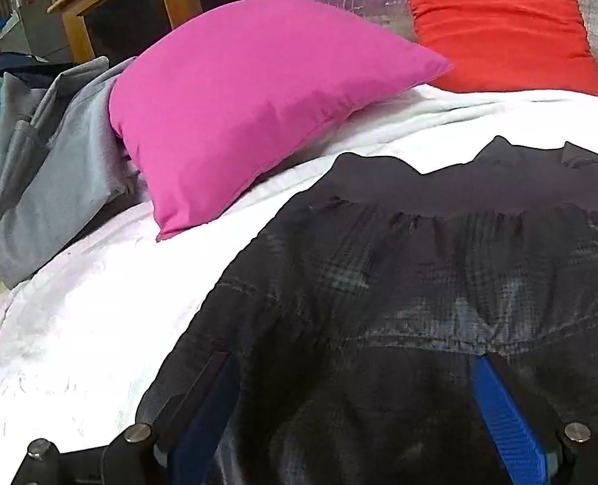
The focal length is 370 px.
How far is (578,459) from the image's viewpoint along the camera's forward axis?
50 mm

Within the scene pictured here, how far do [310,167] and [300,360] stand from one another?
313mm

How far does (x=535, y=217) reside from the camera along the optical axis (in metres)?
0.195

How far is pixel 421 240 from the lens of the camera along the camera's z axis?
21.9 cm

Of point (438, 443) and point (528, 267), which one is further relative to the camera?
point (528, 267)

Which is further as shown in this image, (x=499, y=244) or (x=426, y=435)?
(x=499, y=244)

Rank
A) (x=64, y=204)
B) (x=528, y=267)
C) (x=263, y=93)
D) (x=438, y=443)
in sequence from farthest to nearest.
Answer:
(x=64, y=204), (x=263, y=93), (x=528, y=267), (x=438, y=443)

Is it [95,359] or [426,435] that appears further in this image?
[95,359]

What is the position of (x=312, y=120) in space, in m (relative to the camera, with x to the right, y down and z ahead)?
(0.012, -0.136, 0.400)

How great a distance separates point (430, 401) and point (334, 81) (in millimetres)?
358

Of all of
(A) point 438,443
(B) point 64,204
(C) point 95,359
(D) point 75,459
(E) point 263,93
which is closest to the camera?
(D) point 75,459

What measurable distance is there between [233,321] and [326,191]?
0.453 ft

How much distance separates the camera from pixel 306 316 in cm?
19.4

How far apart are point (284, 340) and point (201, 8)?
86.0 cm

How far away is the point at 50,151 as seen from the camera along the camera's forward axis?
0.531 metres

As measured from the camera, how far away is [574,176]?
0.814 feet

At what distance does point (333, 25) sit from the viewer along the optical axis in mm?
436

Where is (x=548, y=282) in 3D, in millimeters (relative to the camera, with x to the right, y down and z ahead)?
(124, 19, 155)

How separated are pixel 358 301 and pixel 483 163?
214mm

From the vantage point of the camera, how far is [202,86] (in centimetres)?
41.5

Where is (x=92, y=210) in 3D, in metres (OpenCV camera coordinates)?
(-0.293, -0.047, 0.463)

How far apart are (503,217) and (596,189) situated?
0.102 meters

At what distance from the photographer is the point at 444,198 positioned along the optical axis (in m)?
0.260
